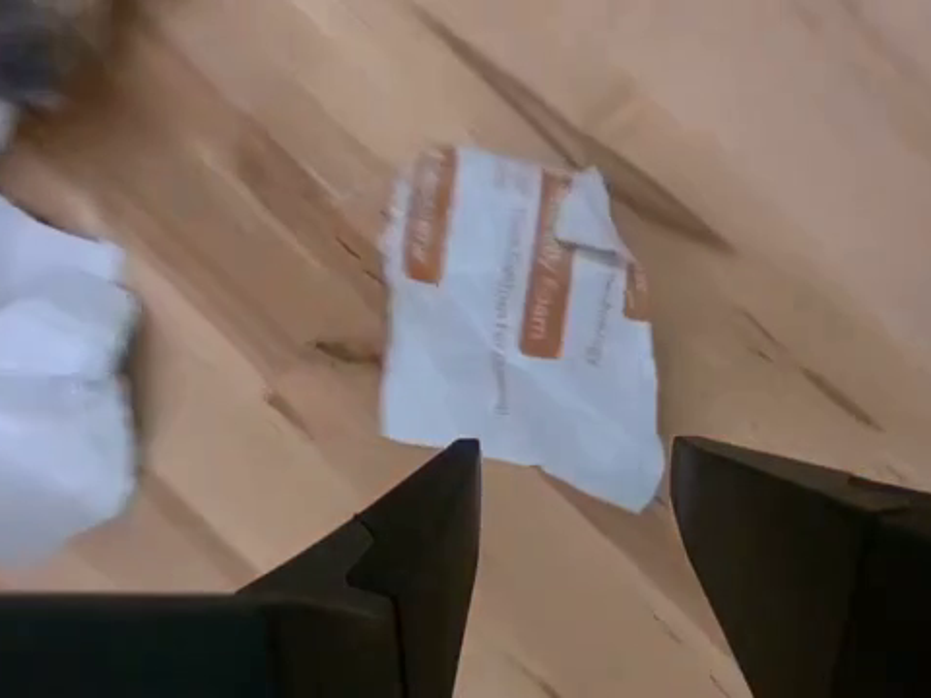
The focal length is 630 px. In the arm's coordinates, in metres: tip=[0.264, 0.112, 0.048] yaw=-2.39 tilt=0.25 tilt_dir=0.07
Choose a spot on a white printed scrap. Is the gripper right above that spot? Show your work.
White printed scrap: at (514, 320)
Where the gripper would land: (596, 391)
Offset right in the image ~ -0.020 m
Offset up in the image ~ 0.017 m
Image right, in the arm's axes = (cos(yaw), sin(yaw)) = (cos(-2.39), sin(-2.39)) = (-0.731, -0.683)
Image up, in the arm's axes = (-sin(yaw), cos(yaw)) = (0.683, -0.731)
Move = offset right * image right + offset up * image up = -0.020 * (-0.731, -0.683) + 0.017 * (0.683, -0.731) = (0.026, 0.001) m
Goal = tip + move = (0.264, 0.112) + (0.026, 0.001) = (0.290, 0.113) m
Length of the move = sqrt(0.026**2 + 0.001**2) = 0.026 m
Lined up (within 0.02 m)? 0.026 >= 0.02, so no
